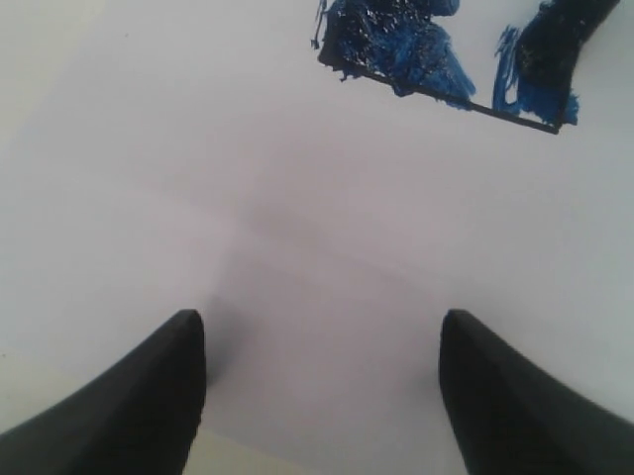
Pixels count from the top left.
(1) How far does the TCP still need to travel forward to reach the level of the drawn square at [416, 50], in inches? Answer in JSON.
Solution: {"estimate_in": 2.9}
(2) Determine if the drawn square at [416, 50] is positioned left of the end effector. Answer in JSON.
Solution: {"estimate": false}
(3) Up or down, and how much, to bring the fingers in line with the drawn square at [416, 50] in the wrist camera picture, in inches? Answer in JSON. Use signs: + is up.
Solution: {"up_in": 2.6}
